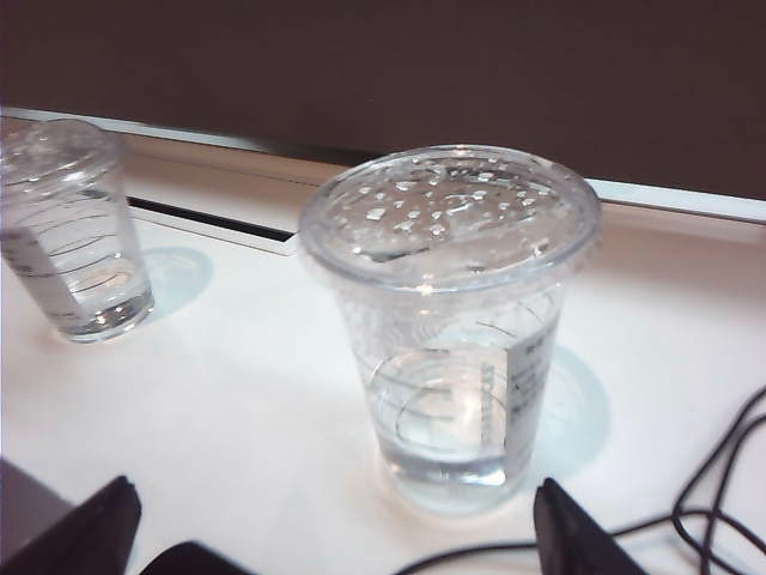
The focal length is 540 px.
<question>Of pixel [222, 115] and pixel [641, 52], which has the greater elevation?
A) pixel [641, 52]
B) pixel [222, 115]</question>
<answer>A</answer>
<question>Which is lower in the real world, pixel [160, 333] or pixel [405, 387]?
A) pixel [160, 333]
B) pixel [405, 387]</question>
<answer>A</answer>
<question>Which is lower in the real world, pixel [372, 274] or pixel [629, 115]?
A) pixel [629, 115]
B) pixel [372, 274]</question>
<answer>A</answer>
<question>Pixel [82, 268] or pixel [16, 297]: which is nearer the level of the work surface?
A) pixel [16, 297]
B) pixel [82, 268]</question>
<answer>A</answer>
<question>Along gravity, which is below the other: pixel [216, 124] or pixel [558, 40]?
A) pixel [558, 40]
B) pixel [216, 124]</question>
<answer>B</answer>
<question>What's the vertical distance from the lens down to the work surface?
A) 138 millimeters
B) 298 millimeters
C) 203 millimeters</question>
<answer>C</answer>
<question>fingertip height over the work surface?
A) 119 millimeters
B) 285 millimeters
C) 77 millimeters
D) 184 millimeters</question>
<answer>A</answer>
